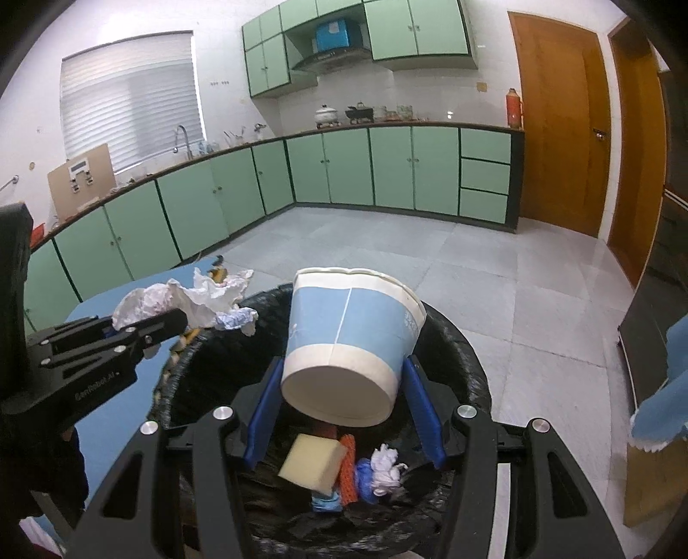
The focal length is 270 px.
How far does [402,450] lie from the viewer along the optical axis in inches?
12.99

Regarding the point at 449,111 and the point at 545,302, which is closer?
the point at 545,302

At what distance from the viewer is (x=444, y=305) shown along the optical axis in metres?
1.121

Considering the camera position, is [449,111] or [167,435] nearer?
[167,435]

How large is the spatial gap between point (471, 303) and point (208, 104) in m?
2.895

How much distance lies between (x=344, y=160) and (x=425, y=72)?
1.180 m

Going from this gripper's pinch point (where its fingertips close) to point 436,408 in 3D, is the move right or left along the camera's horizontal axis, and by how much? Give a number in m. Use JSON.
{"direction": "right", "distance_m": 0.030}

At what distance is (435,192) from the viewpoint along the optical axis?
6.028ft

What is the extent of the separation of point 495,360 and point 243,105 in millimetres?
3206

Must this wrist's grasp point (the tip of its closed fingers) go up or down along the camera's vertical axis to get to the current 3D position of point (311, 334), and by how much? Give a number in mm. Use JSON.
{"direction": "up", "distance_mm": 19}

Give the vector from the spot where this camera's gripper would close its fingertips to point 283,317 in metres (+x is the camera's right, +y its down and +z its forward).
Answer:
(-0.085, -0.003, 0.228)

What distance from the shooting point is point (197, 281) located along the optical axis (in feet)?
0.622

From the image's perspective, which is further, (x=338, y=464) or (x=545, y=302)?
(x=545, y=302)

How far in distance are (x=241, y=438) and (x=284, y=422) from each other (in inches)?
15.09

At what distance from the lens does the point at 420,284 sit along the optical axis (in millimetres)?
1263

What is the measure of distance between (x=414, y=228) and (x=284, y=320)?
1.668m

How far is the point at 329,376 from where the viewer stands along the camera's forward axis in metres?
0.101

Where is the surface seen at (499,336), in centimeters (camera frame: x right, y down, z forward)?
(62.0, 17.0, 91.8)

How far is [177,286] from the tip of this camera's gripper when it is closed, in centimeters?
12.9

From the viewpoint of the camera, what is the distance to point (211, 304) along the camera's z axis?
183mm

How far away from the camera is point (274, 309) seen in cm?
35.2

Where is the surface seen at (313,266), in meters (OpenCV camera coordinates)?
(-0.183, -0.159, 1.545)

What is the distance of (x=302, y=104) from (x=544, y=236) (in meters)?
2.829

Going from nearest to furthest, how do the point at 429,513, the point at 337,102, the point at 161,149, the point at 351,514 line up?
1. the point at 429,513
2. the point at 351,514
3. the point at 161,149
4. the point at 337,102

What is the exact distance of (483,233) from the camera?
1.687 m

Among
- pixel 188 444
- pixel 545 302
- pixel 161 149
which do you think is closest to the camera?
pixel 188 444

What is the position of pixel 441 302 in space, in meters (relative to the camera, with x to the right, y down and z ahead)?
(0.437, 0.041, 1.136)
